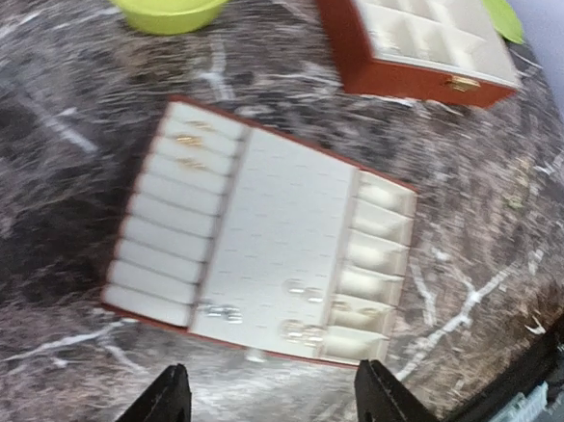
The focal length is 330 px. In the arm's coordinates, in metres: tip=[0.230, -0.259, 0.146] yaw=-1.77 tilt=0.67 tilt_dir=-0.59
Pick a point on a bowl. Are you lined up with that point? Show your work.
Bowl: pixel (160, 3)
Where the gripper would land if it went straight down: (221, 323)
Error right in the picture ≈ -0.061 m
Error up in the picture ≈ 0.261 m
Picture right, in the arm's axes = (cos(yaw), sin(yaw)) = (cos(-1.77), sin(-1.77)) = (-0.198, -0.980)
Picture up, in the arm's axes = (-sin(yaw), cos(yaw)) = (0.980, -0.198)
Move = error right · picture right + error up · picture up = -0.061 · (-0.198, -0.980) + 0.261 · (0.980, -0.198) = (0.268, 0.008) m
Target = tip + move = (0.230, -0.259) + (0.268, 0.008) = (0.498, -0.251) m
Length of the move = √(0.268² + 0.008²) = 0.268 m
Lined up (within 0.02 m)? 0.268 ≥ 0.02, so no
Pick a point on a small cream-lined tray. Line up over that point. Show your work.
Small cream-lined tray: pixel (260, 241)
Where the gripper would land if it went straight down: (221, 323)
Error right in the picture ≈ 0.027 m
Error up in the picture ≈ 0.053 m
Picture right, in the arm's axes = (cos(yaw), sin(yaw)) = (cos(-1.77), sin(-1.77)) = (-0.198, -0.980)
Picture up, in the arm's axes = (-sin(yaw), cos(yaw)) = (0.980, -0.198)
Move = error right · picture right + error up · picture up = 0.027 · (-0.198, -0.980) + 0.053 · (0.980, -0.198) = (0.047, -0.037) m
Target = tip + move = (0.230, -0.259) + (0.047, -0.037) = (0.277, -0.296) m
Length of the move = √(0.047² + (-0.037)²) = 0.060 m
Already lined up (within 0.02 m)? 0.060 ≥ 0.02, so no
